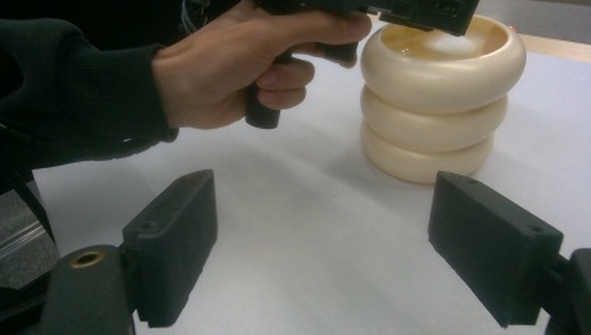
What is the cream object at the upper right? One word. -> Container
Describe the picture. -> A hand in a dark sleeve holds a black device by its handle above a white surface, near a glossy cream ringed container, with two dark gripper jaws in the foreground.
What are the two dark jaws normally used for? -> They are used for gripping and picking up objects.
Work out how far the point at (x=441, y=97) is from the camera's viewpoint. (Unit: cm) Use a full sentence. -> The image puts the point at (x=441, y=97) at a depth of 18.0cm.
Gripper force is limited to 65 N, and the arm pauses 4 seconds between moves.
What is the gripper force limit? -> 65 N
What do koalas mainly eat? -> Eucalyptus leaves
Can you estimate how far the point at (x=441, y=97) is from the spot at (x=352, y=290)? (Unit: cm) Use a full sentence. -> The 3D distance between the spot at (x=352, y=290) and the point at (x=441, y=97) comes to 13.0cm.
